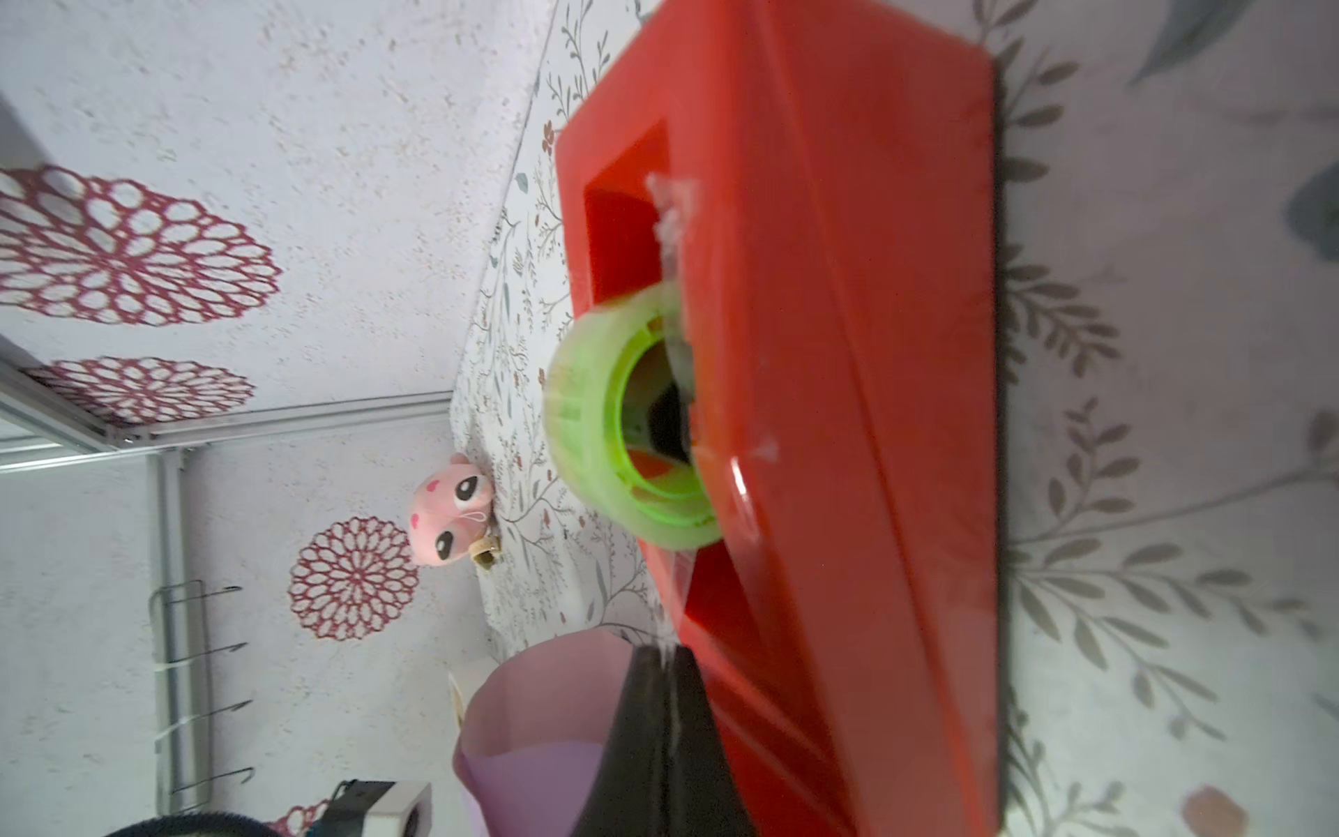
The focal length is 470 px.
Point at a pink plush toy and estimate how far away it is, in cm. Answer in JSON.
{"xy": [453, 501], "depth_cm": 52.5}
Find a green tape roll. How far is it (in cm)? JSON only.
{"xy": [611, 402], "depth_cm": 7.0}
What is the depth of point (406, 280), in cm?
51.3
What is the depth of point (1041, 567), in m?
0.092
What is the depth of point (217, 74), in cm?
28.3
